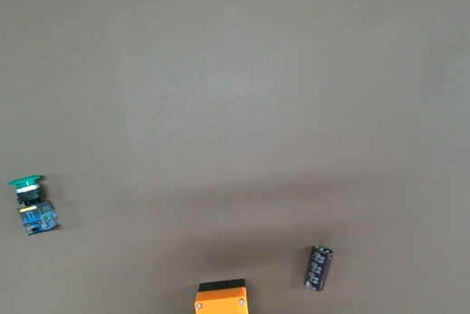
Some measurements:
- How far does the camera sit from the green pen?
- I can't tell, because I don't see any green pen.
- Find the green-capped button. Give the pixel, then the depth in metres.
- 31,204, 0.479m
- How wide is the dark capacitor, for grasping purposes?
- Around 0.034m, I'd say.
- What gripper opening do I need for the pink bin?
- I can't answer that: there isn't a pink bin in the photo.
